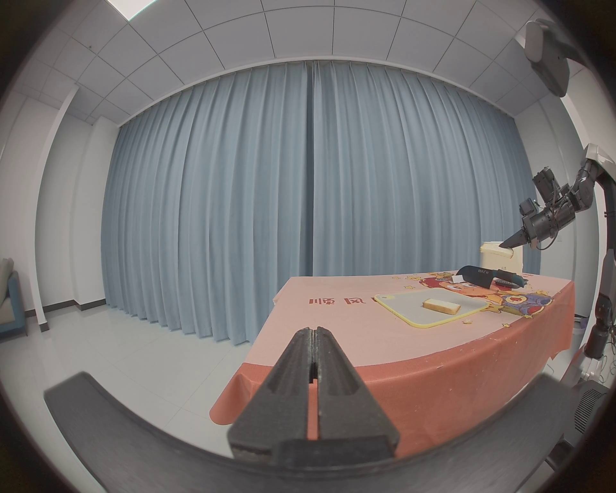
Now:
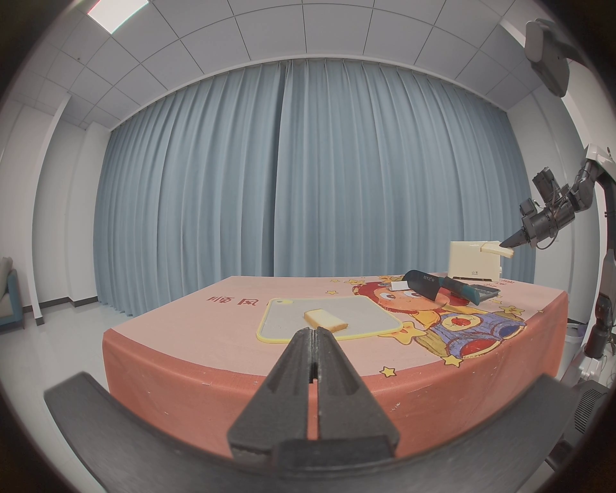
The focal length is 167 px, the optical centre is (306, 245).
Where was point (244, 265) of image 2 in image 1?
[280, 266]
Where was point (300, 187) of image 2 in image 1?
[336, 188]
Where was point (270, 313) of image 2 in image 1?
[390, 307]
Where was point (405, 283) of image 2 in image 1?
[461, 277]
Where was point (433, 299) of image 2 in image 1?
[488, 288]
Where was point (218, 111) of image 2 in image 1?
[245, 108]
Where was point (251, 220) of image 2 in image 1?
[287, 221]
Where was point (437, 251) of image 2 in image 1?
[458, 250]
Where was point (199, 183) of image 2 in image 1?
[227, 181]
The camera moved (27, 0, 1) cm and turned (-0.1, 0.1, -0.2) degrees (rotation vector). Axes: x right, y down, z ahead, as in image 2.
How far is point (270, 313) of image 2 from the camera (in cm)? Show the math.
In image 1: (390, 307)
Lens distortion: too large to triangulate
Estimated depth ~ 33.8 cm
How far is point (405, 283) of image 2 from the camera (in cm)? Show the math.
In image 1: (461, 277)
Lens distortion: too large to triangulate
Estimated depth ~ 47.8 cm
